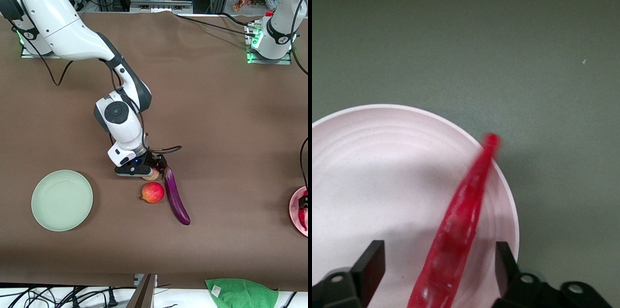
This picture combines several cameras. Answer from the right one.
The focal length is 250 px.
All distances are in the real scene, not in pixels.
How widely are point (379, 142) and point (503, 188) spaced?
10.4 cm

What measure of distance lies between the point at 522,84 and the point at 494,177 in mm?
84

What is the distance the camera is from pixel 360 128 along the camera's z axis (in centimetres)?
19.2

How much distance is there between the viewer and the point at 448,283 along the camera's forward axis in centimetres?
18.4

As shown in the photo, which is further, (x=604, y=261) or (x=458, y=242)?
(x=604, y=261)

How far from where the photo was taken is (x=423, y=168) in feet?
0.655

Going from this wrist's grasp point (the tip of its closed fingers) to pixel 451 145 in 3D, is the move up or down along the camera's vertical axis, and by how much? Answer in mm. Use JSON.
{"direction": "up", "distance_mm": 71}

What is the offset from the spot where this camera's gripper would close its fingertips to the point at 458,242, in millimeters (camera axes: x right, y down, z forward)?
(11, 2, 23)

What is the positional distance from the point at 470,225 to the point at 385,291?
9.2 centimetres

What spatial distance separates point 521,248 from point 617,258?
8.3 centimetres

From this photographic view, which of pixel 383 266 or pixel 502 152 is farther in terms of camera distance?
pixel 502 152

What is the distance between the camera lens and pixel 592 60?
215 millimetres

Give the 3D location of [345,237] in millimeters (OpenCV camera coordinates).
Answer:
(-98, 68, 197)

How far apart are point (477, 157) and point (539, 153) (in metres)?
0.059

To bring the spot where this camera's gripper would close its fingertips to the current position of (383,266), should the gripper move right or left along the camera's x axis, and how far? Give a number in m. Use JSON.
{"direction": "left", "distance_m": 0.034}

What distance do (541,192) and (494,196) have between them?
4.6 centimetres

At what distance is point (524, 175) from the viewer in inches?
8.32

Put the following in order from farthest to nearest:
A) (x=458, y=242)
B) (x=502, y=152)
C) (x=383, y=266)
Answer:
1. (x=502, y=152)
2. (x=458, y=242)
3. (x=383, y=266)

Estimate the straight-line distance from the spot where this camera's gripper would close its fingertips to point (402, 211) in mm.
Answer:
53

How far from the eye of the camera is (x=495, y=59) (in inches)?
8.30

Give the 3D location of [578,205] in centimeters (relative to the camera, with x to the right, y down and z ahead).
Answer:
(9.6, 4.3, 21.4)

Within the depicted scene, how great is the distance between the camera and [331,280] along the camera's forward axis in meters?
0.106

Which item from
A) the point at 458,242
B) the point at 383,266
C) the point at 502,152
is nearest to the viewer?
the point at 383,266

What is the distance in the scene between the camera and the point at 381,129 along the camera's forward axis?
0.636 feet

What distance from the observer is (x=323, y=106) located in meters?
0.202

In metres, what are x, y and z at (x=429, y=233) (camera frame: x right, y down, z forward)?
(-0.030, 0.065, 0.201)
